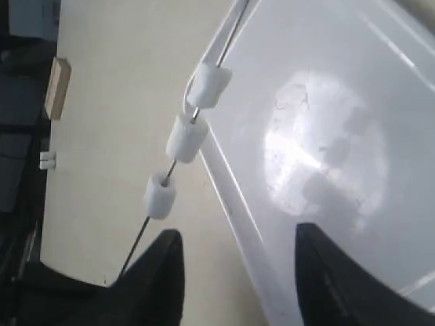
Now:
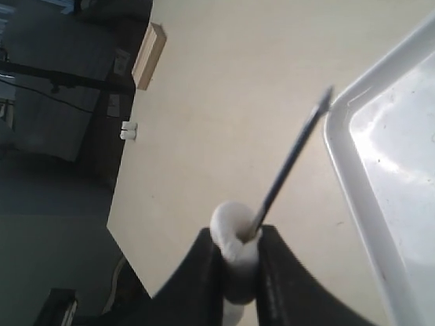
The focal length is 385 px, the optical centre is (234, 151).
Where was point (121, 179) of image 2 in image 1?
[48, 210]
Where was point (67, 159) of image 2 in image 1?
[4, 212]
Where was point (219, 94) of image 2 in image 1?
[114, 105]
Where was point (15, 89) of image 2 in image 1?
out of view
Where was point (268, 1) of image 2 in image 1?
[139, 18]
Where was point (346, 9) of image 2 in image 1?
[187, 13]
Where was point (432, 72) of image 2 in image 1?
[238, 48]
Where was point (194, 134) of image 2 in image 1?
[101, 146]
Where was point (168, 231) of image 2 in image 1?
[90, 242]
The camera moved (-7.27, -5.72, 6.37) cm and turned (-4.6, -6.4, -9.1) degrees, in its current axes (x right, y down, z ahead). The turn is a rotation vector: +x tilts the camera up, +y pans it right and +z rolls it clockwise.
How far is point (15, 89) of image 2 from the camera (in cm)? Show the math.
Same point in image 1: out of view, so can't triangulate
Estimated depth ≈ 153.1 cm
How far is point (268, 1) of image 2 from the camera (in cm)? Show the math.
Same point in image 1: (139, 18)
Lens distortion: small
With the camera's turn undone = (139, 18) rotated by (4.6, 6.4, 9.1) degrees = (206, -25)
Parallax in x = 206 - 268 = -62 px
Pixels from centre = 206 - 234 = -28 px
Depth = (focal length · move right - pixels from centre · move ahead) / parallax = (385 · (-7.27) - (-28) · 6.37) / (-62) = (-2798.95 - (-178.36)) / (-62) = -2620.59 / (-62) = 42.3 cm
